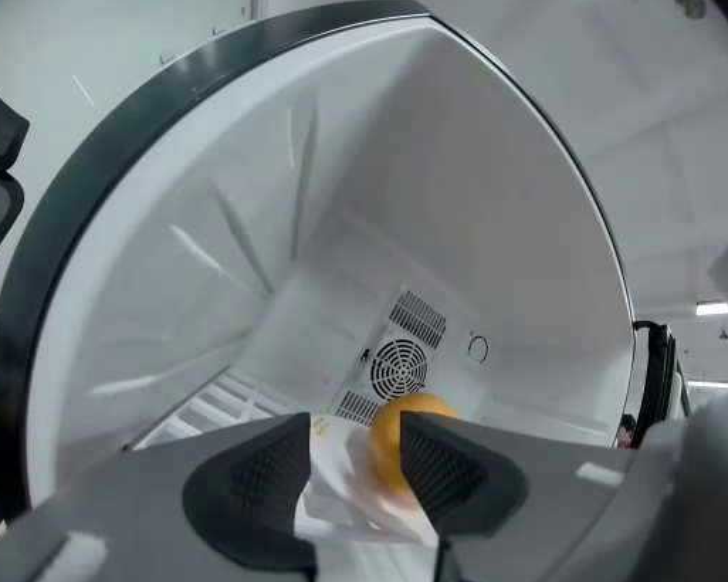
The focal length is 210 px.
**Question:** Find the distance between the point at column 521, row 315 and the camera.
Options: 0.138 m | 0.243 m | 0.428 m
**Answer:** 0.243 m

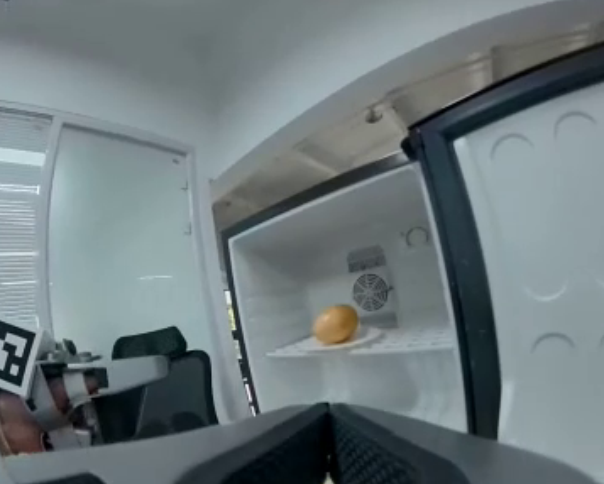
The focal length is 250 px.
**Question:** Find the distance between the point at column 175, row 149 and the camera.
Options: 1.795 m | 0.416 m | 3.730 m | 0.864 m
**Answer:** 1.795 m

